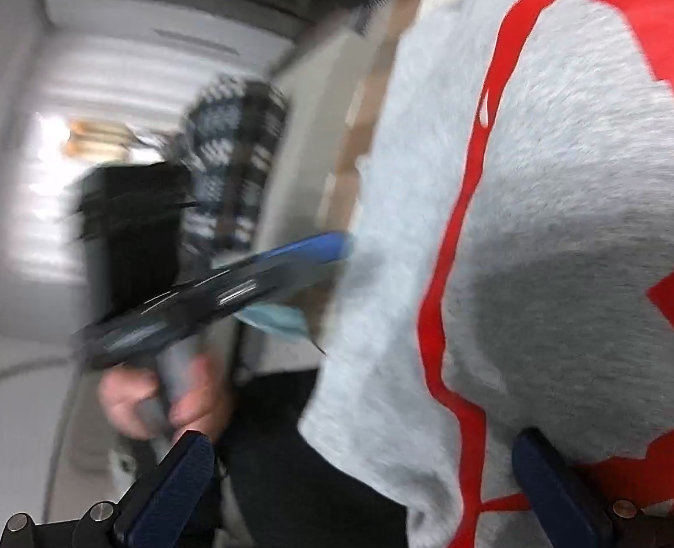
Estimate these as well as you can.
**Question:** What depth would a depth sensor at the camera report for the point at (261, 467)?
(1) 51 cm
(2) 7 cm
(3) 27 cm
(4) 14 cm
**Answer:** (3)

**Question:** Identify the one closer to the camera: the point at (341, 130) or the point at (252, 65).
(1) the point at (341, 130)
(2) the point at (252, 65)
**Answer:** (1)

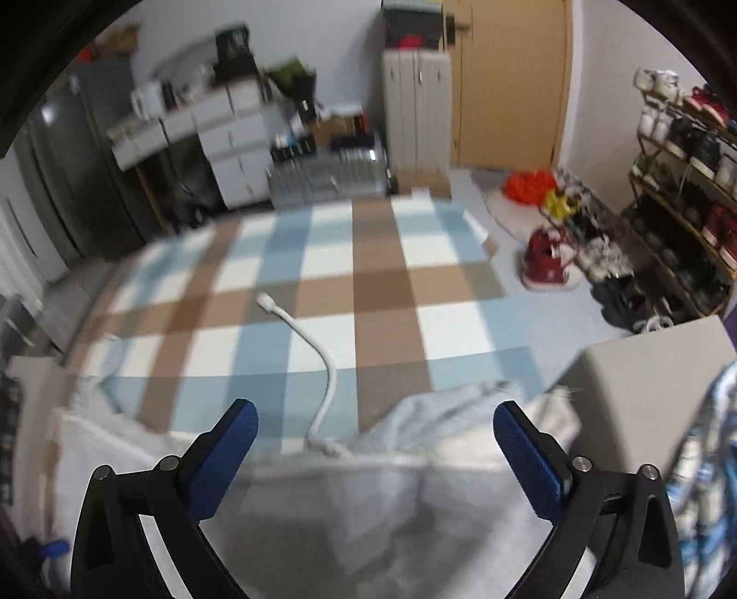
**Question:** What depth would a depth sensor at the camera report for the point at (406, 521)?
(1) 16 cm
(2) 8 cm
(3) 30 cm
**Answer:** (1)

**Question:** Identify the one closer to the camera: the point at (443, 485) or the point at (586, 464).
(1) the point at (443, 485)
(2) the point at (586, 464)
**Answer:** (2)

